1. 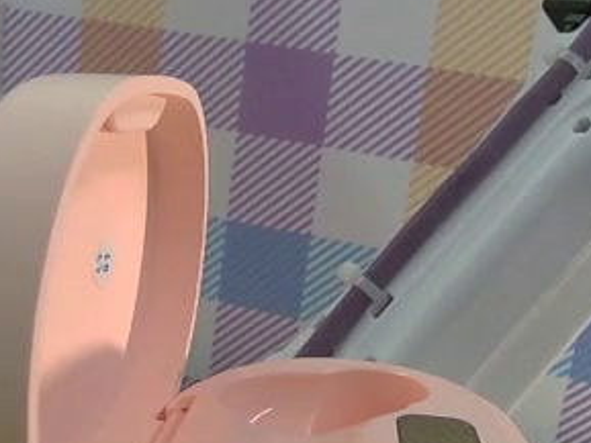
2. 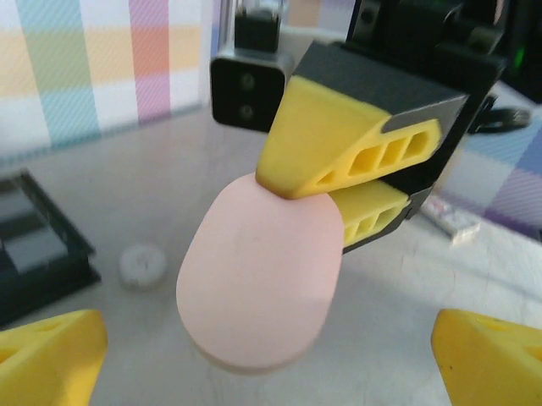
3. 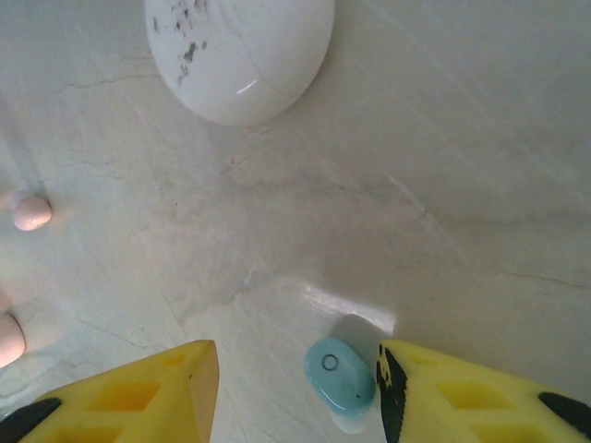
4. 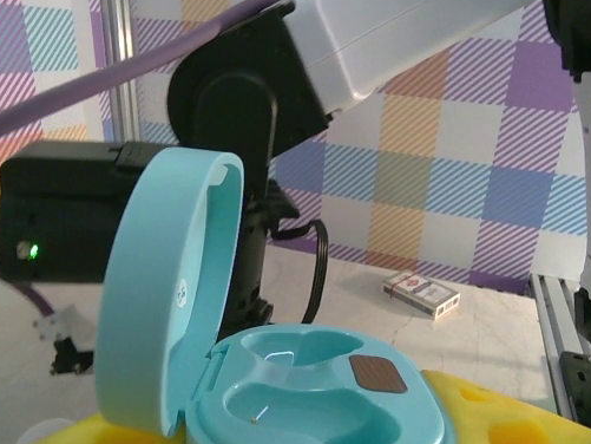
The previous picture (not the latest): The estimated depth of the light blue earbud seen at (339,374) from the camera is 10.0 centimeters.
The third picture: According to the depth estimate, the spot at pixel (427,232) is 8.3 centimeters from the camera.
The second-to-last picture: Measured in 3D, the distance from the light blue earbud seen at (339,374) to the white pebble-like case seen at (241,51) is 8.5 centimeters.
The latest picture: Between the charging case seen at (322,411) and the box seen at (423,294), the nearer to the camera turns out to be the charging case.
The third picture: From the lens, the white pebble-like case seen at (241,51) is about 7.4 centimeters away.
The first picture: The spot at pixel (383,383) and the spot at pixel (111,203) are 3.9 centimeters apart.
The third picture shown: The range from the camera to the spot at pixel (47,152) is 17.7 centimeters.
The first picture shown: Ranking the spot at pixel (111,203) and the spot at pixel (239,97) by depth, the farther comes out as the spot at pixel (239,97).
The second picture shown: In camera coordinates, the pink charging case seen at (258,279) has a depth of 8.3 centimeters.
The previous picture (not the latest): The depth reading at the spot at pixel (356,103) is 8.5 centimeters.
